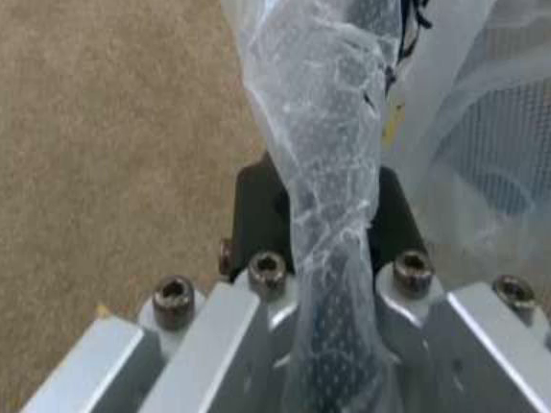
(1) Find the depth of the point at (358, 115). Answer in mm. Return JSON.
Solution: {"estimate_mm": 105}
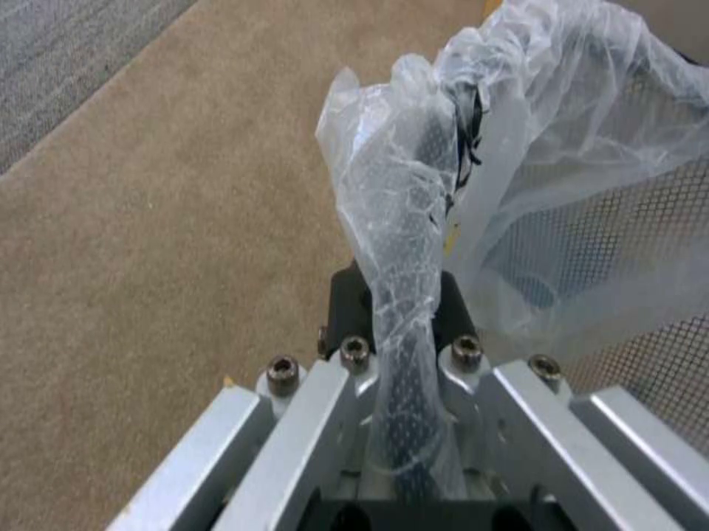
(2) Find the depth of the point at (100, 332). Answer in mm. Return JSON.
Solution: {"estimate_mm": 362}
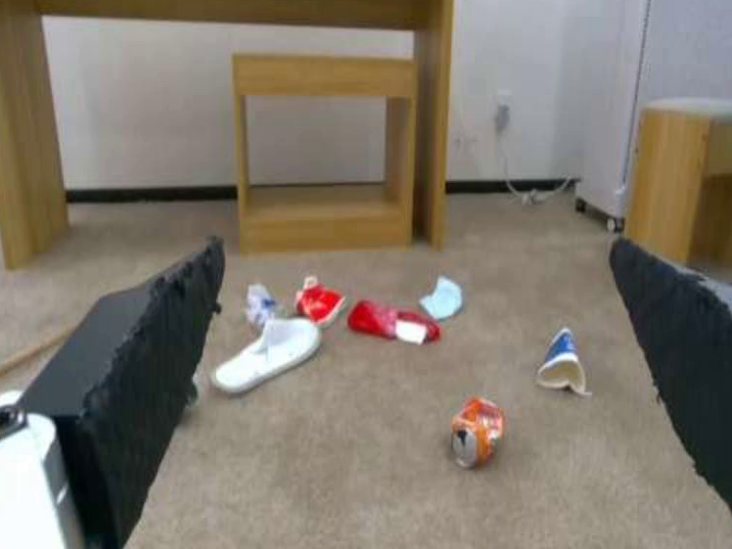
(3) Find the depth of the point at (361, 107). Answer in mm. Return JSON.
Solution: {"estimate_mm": 2069}
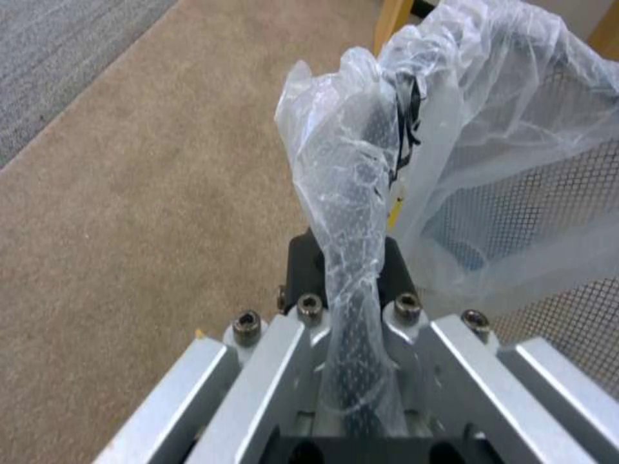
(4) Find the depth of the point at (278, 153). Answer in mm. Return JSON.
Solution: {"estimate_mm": 609}
